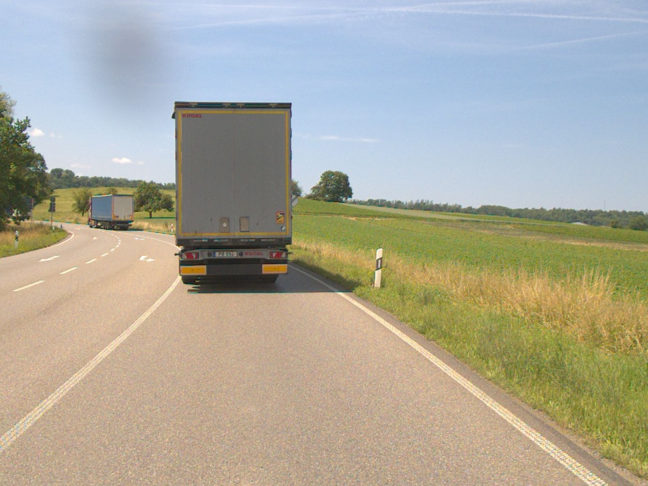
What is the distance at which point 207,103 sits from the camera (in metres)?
16.8

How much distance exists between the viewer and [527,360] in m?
8.28

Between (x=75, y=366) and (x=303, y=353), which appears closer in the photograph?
(x=75, y=366)

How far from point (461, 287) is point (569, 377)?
362 inches

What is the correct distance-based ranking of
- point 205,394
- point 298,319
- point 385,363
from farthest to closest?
1. point 298,319
2. point 385,363
3. point 205,394

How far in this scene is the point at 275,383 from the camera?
783 centimetres

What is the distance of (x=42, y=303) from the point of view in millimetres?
14929

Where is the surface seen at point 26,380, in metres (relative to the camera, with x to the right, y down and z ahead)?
(-2.88, 1.27, 7.68)

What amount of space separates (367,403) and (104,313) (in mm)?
7607

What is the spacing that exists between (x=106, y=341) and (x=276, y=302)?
557 cm

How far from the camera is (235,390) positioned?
292 inches

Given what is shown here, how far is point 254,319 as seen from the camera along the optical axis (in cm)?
1287

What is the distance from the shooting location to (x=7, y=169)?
72683 millimetres

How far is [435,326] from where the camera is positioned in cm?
1164

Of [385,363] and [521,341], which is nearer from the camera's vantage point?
[385,363]

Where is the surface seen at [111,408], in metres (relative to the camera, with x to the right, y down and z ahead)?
(-1.76, 1.31, 6.61)

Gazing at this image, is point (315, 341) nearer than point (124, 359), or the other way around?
point (124, 359)

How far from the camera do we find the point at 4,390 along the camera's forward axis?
23.7 feet

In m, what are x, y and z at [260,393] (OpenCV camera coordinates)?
(-0.59, 1.31, 7.41)

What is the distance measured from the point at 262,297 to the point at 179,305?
2.32 metres

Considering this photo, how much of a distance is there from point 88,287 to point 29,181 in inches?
2524

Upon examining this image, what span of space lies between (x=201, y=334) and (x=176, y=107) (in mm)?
6696

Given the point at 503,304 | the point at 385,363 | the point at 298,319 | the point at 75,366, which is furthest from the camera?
the point at 503,304
